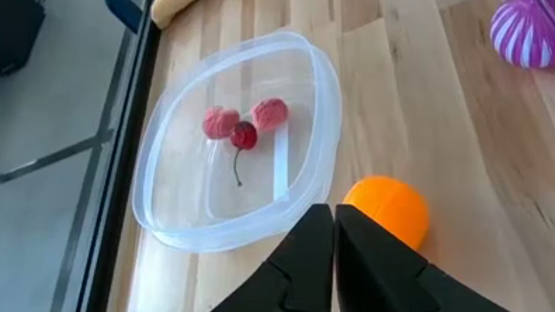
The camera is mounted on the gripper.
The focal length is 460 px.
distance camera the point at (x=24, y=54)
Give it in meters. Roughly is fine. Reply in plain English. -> The point at (x=24, y=54) is at a depth of 3.10 meters.
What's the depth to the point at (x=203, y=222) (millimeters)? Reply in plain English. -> The point at (x=203, y=222) lies at roughly 372 millimeters from the camera.
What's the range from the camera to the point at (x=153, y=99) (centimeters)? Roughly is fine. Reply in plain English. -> The camera sees the point at (x=153, y=99) at a depth of 50 centimeters.
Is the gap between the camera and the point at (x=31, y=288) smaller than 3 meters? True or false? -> True
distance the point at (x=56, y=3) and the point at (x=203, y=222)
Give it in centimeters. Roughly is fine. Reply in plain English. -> Straight-line distance, the point at (x=56, y=3) to the point at (x=203, y=222): 361 centimeters.
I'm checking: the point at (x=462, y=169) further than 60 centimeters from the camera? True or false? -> False
